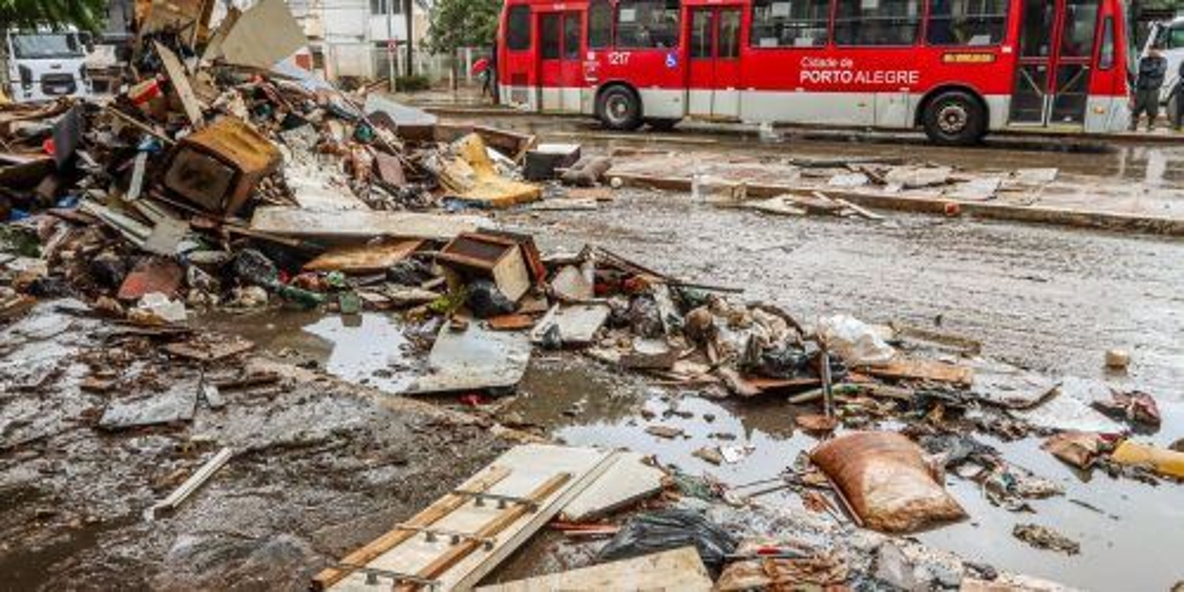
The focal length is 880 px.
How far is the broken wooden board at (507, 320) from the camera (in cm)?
672.1
